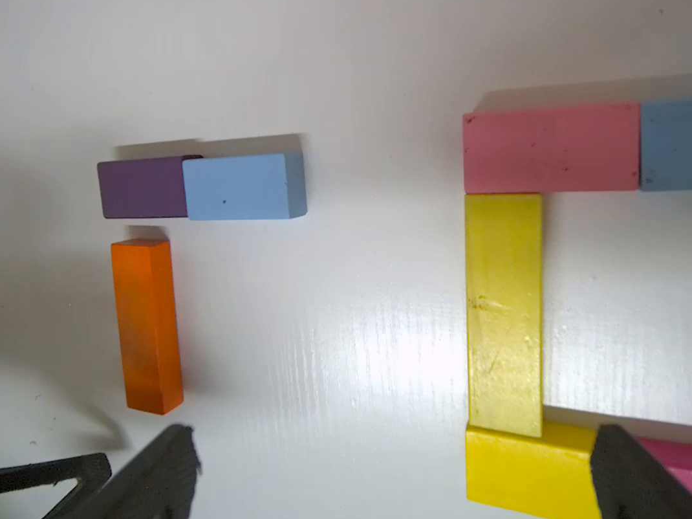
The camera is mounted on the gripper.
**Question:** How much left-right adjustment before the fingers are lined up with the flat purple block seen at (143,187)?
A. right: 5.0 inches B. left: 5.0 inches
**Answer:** B.

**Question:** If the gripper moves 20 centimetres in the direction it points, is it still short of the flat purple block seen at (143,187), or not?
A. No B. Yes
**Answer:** A.

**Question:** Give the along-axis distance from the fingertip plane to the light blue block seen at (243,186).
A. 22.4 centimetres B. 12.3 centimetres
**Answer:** B.

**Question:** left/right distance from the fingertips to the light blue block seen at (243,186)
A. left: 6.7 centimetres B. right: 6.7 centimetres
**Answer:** A.

